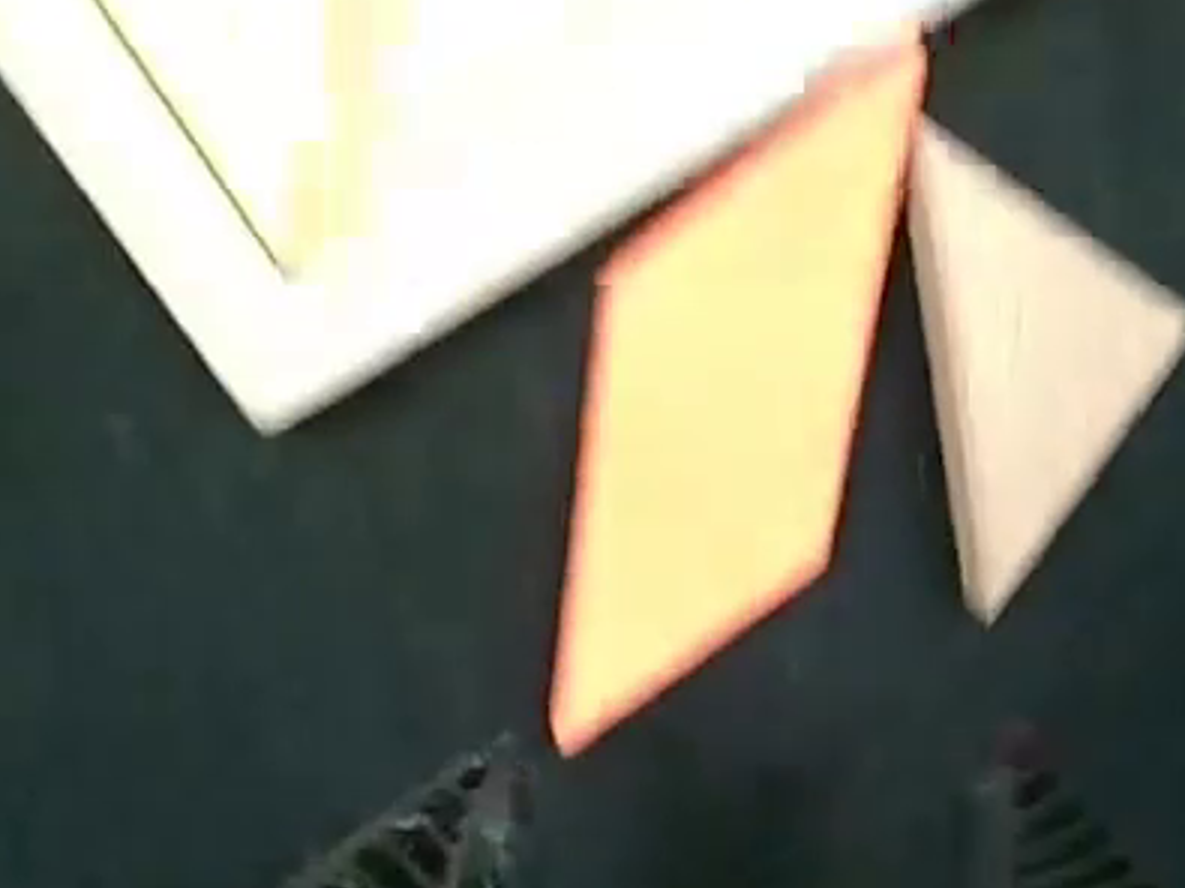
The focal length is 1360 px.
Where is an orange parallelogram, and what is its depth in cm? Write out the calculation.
Pixel: (736, 307)
Edge pixels: (593, 367), (855, 418)
Size in the image = sqrt((855 - 593)^2 + (418 - 367)^2) = 267 px
True size ≈ 2.8 cm
Distance = focal length * true size / size in the image = 1360 * 2.8 / 267 = 14.3 cm
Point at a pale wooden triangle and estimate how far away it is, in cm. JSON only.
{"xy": [1057, 343], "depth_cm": 14.0}
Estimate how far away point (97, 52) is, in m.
0.120
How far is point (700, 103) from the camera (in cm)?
12.5
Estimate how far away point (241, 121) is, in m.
0.123
